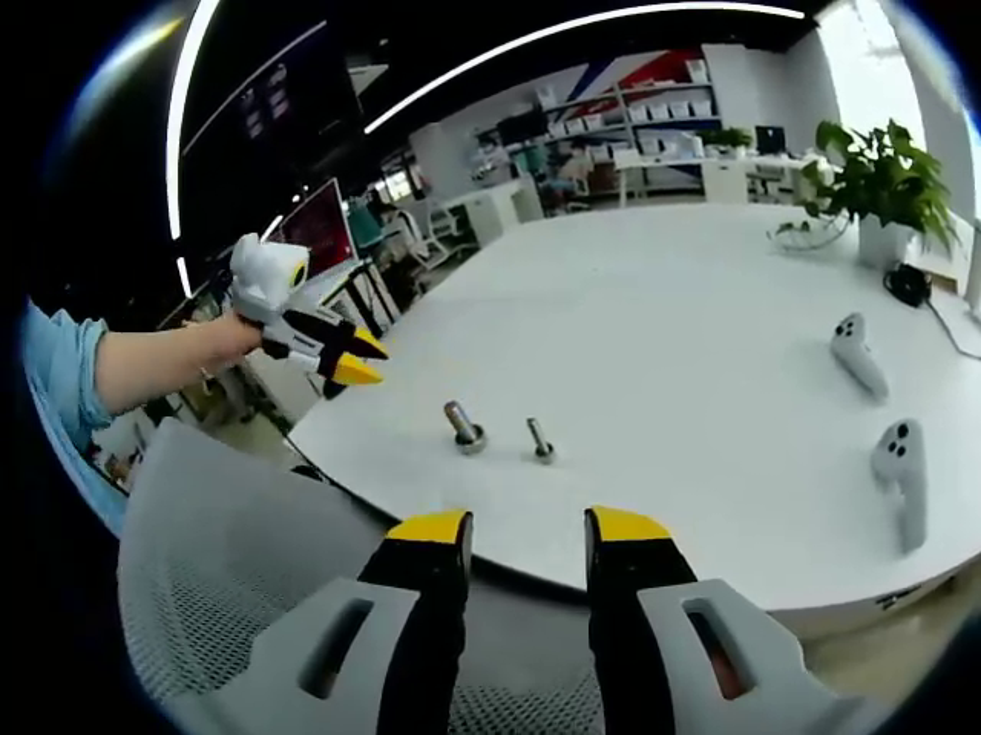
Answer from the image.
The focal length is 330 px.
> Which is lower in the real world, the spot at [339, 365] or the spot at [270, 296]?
the spot at [339, 365]
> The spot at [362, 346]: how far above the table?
15 cm
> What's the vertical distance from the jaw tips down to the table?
15 cm
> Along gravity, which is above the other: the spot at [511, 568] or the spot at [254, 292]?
the spot at [254, 292]
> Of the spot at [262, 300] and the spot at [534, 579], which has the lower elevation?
the spot at [534, 579]
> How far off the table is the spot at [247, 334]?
24 cm
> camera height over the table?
27 cm
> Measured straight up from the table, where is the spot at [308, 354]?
19 cm
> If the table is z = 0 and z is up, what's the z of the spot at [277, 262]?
28 cm
